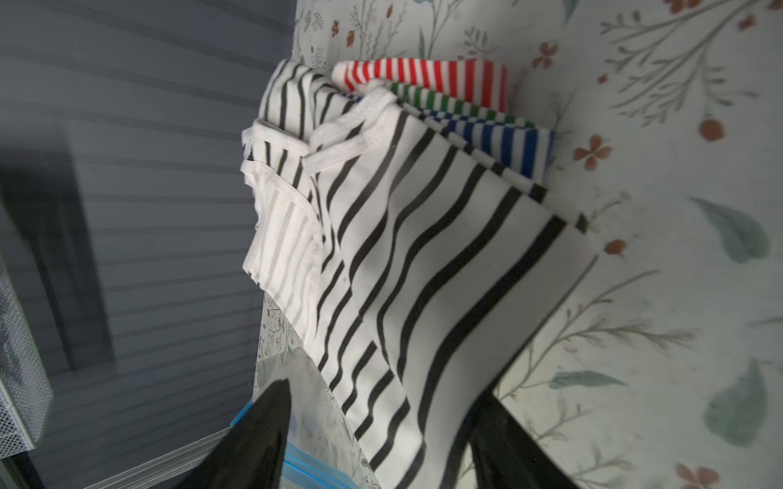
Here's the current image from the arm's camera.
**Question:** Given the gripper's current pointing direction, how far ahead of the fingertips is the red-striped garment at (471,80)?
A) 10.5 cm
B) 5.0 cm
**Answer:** A)

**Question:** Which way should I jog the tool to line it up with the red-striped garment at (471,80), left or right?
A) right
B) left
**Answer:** A)

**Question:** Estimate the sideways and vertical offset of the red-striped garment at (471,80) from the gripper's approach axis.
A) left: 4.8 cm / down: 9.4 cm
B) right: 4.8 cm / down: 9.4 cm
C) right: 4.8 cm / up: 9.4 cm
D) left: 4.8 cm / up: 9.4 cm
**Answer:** C)

